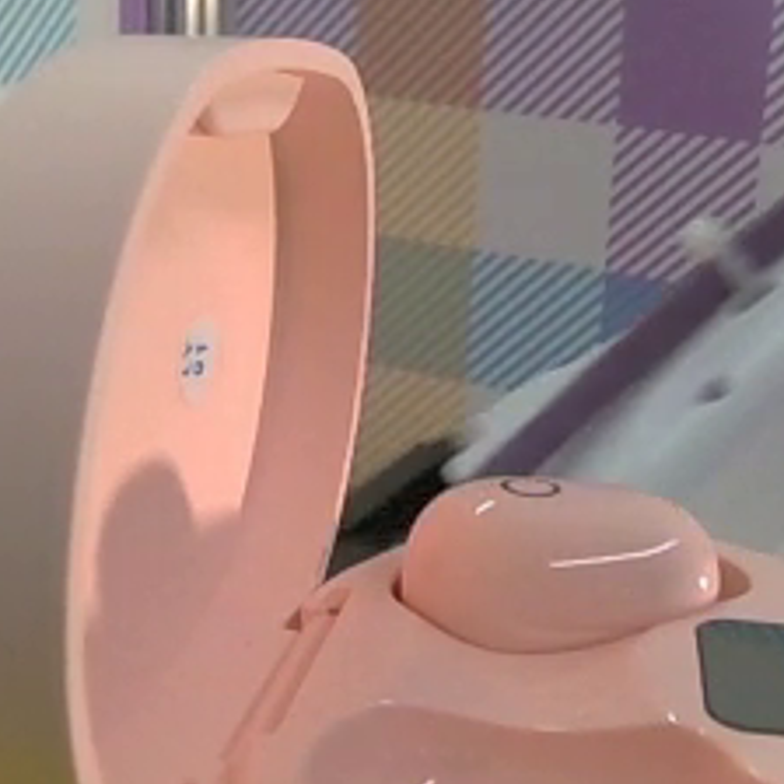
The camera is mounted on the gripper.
If this photo were printed on thin paper and held up to a light, would the pink earbud at pixel (516,561) look to the left or right of the lid when seen from the back?
left
In a mirror-image copy of the picture, is the pink earbud at pixel (516,561) farther left than the lid?
yes
